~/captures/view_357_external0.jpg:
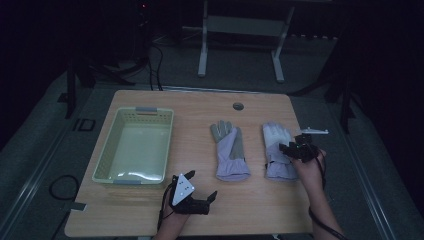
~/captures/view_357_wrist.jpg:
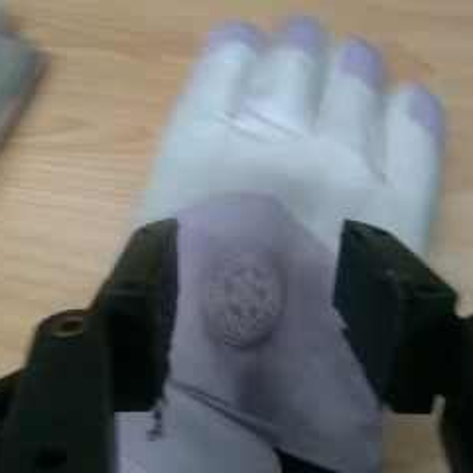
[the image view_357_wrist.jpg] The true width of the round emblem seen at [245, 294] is 21 millimeters.
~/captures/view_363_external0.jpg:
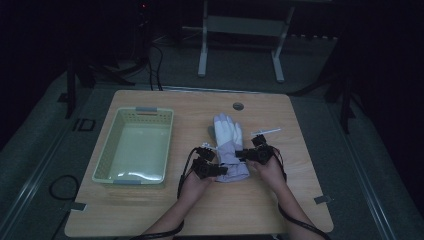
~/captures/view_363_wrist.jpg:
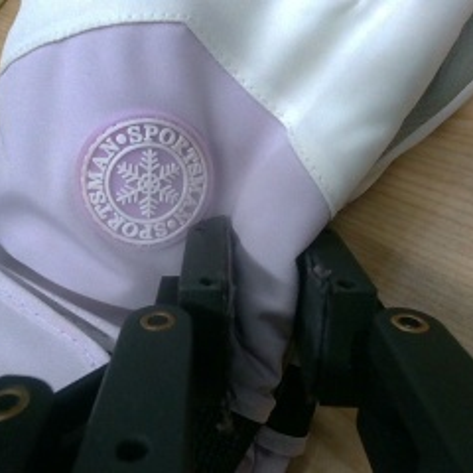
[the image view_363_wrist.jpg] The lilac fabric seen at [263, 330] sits 93 millimeters from the camera.
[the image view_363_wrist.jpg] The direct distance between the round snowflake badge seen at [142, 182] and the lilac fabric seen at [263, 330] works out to 41 millimeters.
